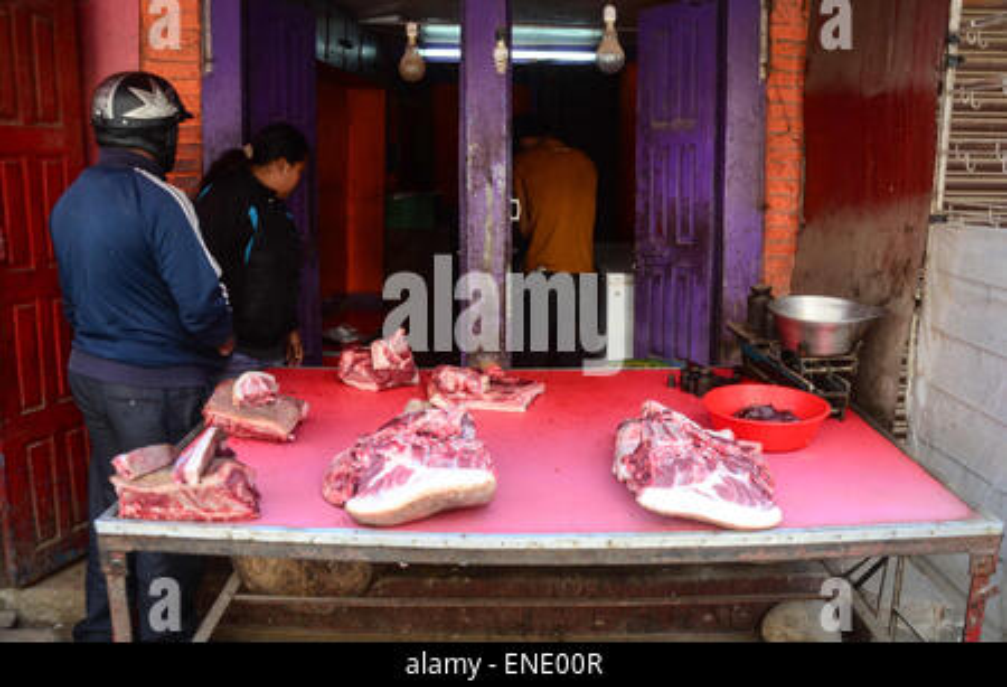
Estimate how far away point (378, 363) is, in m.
4.117
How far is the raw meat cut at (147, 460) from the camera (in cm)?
277.1
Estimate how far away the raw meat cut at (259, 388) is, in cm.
343.5
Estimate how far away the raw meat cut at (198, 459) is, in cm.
278.1
